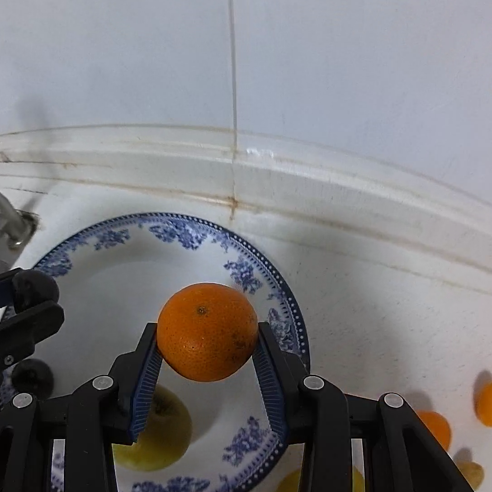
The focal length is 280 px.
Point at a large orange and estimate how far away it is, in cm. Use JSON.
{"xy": [206, 324], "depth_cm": 9.6}
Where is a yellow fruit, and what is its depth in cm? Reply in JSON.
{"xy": [163, 441], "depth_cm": 10.3}
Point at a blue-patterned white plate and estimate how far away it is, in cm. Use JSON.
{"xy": [118, 269], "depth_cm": 19.9}
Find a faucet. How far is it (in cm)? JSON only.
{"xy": [8, 222], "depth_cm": 23.2}
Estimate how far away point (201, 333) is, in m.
0.10
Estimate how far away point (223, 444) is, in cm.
12.6
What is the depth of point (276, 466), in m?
0.12
